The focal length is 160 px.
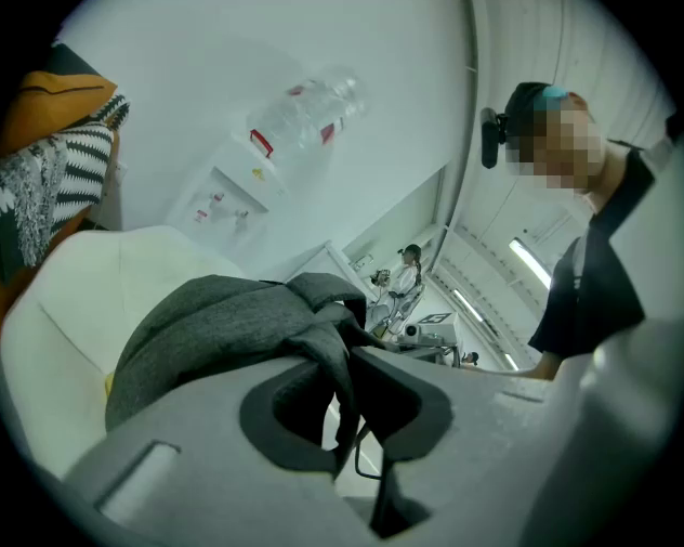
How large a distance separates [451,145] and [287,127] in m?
1.767

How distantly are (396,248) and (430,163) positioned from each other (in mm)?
1572

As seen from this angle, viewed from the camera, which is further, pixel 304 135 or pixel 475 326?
pixel 475 326

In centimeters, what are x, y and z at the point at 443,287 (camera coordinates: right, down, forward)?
(308.7, 43.8, 451.8)

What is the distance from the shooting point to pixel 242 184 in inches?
16.67

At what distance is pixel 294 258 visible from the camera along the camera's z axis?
125.9cm

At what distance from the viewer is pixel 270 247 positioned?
1.043 m

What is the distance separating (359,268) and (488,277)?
3.017m

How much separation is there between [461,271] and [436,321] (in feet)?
14.587

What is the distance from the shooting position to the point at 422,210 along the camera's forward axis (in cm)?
224.6

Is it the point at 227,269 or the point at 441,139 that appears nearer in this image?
the point at 227,269

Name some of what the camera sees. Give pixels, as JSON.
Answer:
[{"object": "seat", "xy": [74, 288]}]

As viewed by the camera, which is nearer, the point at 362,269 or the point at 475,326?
the point at 362,269

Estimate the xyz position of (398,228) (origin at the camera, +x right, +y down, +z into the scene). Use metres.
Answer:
(0.810, -0.649, 2.211)

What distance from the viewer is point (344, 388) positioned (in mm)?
89

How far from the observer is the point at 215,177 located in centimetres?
36.4

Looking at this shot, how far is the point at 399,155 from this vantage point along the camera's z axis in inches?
40.98

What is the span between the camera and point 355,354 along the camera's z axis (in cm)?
9.5
